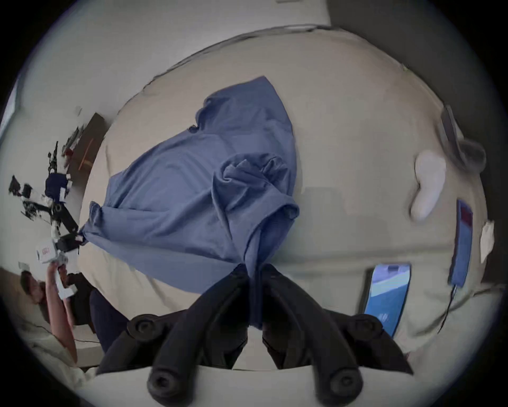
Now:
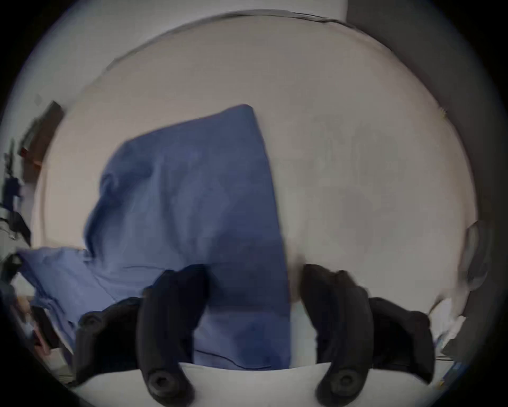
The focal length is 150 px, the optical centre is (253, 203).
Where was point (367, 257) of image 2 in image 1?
[322, 109]
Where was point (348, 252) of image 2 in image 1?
[311, 108]
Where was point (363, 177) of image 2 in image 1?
[314, 91]
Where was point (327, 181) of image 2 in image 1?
[299, 94]
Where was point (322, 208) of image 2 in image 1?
[298, 100]
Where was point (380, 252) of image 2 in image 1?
[328, 108]
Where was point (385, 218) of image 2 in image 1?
[327, 100]
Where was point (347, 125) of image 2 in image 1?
[308, 80]
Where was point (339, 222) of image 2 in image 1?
[305, 102]
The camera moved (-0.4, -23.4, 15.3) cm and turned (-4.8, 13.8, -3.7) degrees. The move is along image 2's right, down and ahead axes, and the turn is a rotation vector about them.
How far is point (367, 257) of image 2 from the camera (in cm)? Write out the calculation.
Match in image 1: (322, 109)
Lens distortion: too large to triangulate
Depth ≈ 9.0 cm
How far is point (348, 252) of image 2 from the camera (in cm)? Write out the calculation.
Match in image 1: (311, 108)
Lens distortion: too large to triangulate
Depth ≈ 9.2 cm
